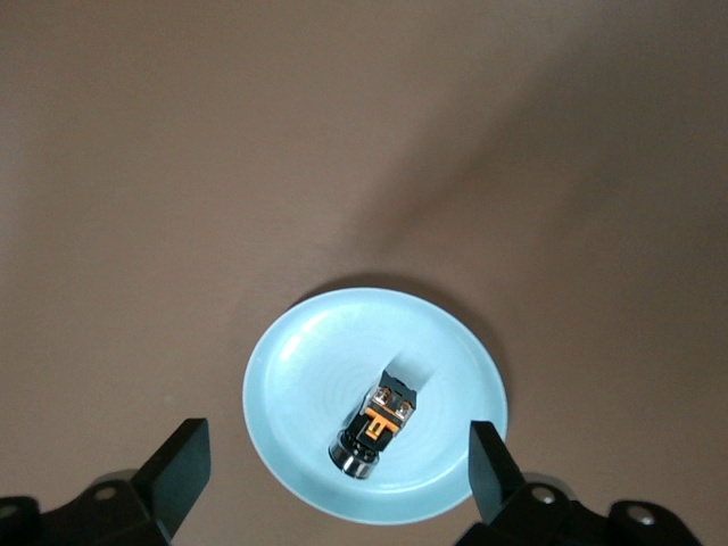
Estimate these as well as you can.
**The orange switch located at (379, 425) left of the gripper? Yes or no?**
No

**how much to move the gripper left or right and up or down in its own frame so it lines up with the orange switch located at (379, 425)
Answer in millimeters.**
Right 18 mm; down 43 mm

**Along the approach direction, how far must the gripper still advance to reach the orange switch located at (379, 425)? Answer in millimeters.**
114 mm

